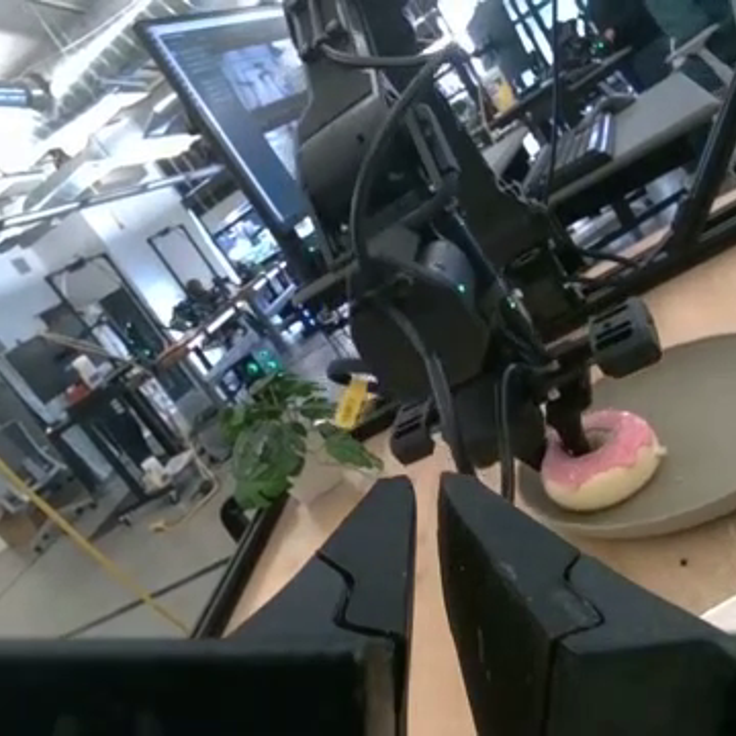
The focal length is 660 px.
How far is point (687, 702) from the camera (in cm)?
4.0
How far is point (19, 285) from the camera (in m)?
4.390
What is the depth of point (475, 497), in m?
0.095
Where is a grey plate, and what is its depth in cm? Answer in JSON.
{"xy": [730, 397], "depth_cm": 42.4}
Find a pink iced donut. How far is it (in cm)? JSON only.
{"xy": [589, 481], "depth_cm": 40.1}
